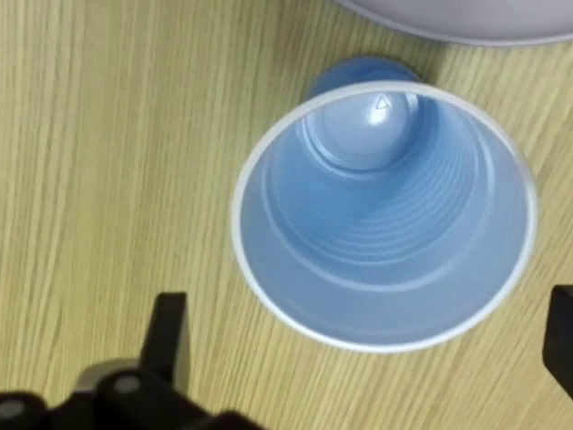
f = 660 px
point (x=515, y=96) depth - 12.0 inches
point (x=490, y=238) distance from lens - 9.0 inches
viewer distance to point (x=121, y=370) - 4.5 inches
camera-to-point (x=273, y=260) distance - 9.1 inches
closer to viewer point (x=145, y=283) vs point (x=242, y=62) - point (x=242, y=62)
